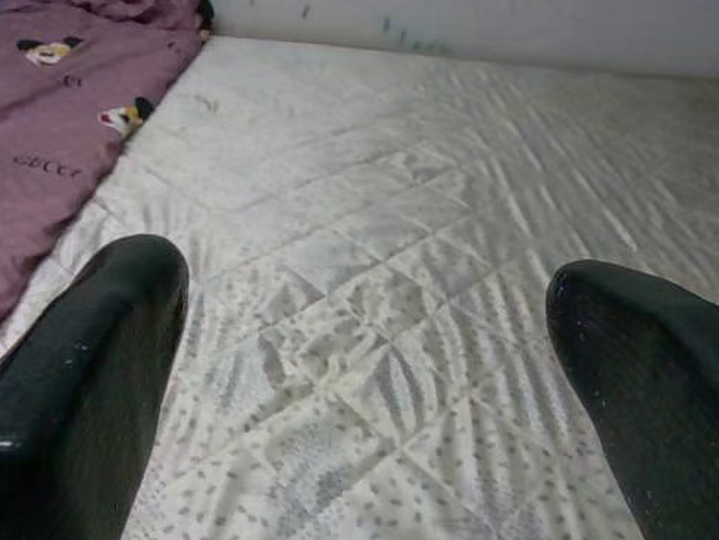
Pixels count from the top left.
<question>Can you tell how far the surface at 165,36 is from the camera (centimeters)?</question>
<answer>113.1 cm or so.</answer>
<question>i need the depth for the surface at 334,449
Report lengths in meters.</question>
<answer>0.506 m.</answer>
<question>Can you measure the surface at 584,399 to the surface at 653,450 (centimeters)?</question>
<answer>I'd say 1.7 cm.</answer>
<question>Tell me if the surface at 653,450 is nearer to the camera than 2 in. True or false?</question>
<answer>false</answer>
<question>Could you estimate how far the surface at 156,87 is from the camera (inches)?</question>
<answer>Depth: 39.0 in.</answer>
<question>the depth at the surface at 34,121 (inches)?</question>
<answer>Its depth is about 33.0 in.</answer>
